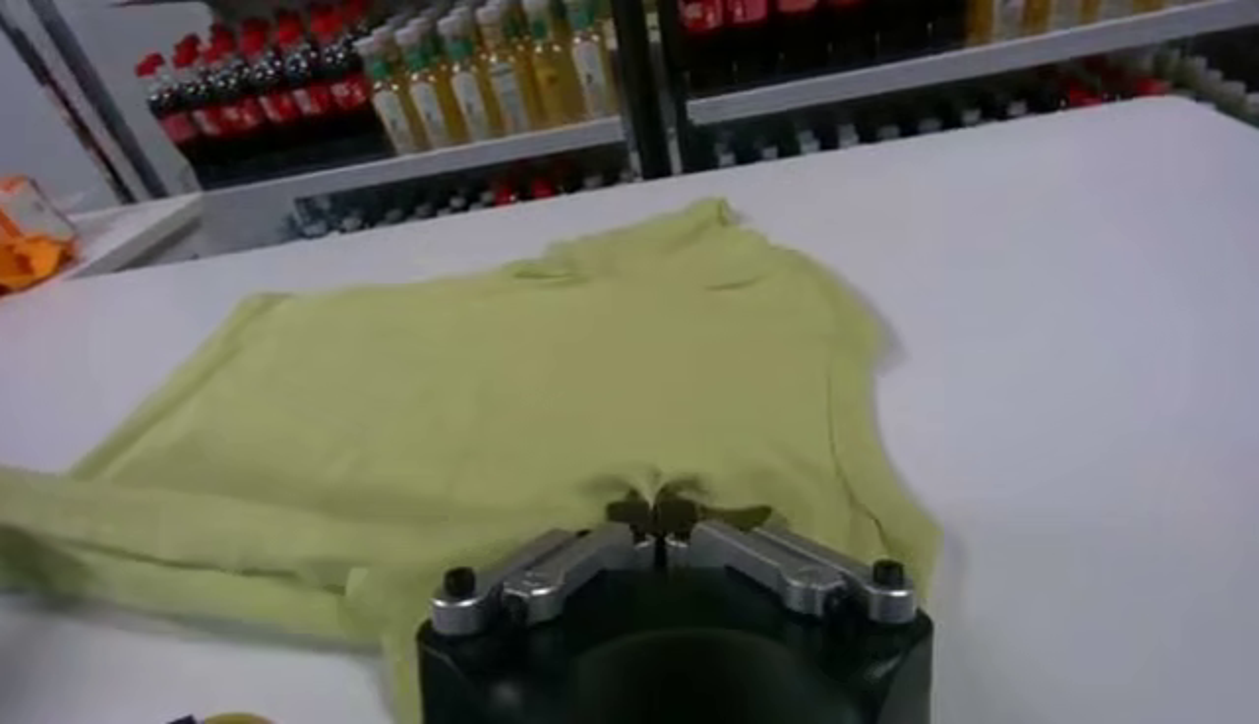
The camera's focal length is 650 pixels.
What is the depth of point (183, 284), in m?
0.678
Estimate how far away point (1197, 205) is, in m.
0.416
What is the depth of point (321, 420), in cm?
42.4
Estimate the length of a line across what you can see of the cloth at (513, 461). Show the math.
Real span ~ 46.3 cm
Edges: (40, 587), (875, 365)
Span in pixels = sqrt((875 - 40)**2 + (587 - 365)**2) = 864 px
